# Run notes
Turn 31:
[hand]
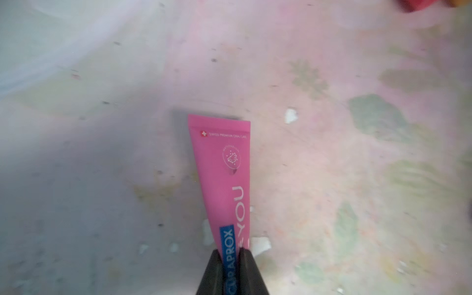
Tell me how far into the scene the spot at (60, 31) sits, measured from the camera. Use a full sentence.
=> The camera sees the spot at (60, 31) at a depth of 5.4 inches.
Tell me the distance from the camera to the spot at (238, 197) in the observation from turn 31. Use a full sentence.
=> The picture puts the spot at (238, 197) in the observation from turn 31 at a depth of 3.8 inches.
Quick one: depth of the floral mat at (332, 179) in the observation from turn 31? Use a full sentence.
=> Judging by eye, the floral mat at (332, 179) in the observation from turn 31 is 4.8 inches from the camera.
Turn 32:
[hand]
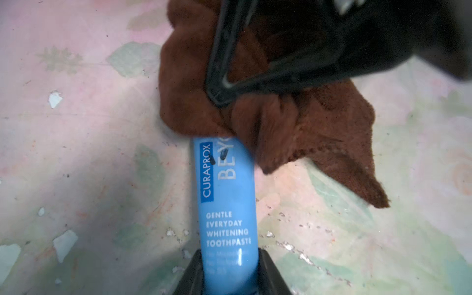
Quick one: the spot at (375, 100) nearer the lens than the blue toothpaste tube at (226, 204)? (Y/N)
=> N
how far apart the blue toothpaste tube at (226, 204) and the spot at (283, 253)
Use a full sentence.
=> A string stretched from the blue toothpaste tube at (226, 204) to the spot at (283, 253) would measure 2.0 inches.
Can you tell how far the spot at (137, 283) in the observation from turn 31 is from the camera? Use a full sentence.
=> Along the camera's viewing axis, the spot at (137, 283) in the observation from turn 31 is 4.6 inches out.
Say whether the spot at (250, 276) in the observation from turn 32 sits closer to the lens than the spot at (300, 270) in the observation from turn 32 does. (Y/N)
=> Y
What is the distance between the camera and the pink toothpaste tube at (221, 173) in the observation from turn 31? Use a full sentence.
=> The pink toothpaste tube at (221, 173) in the observation from turn 31 has a depth from the camera of 3.9 inches.
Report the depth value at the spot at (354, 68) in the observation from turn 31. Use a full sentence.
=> The spot at (354, 68) in the observation from turn 31 lies at roughly 5.1 inches from the camera.
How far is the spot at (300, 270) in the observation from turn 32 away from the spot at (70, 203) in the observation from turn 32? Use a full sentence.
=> The distance of the spot at (300, 270) in the observation from turn 32 from the spot at (70, 203) in the observation from turn 32 is about 5.7 inches.
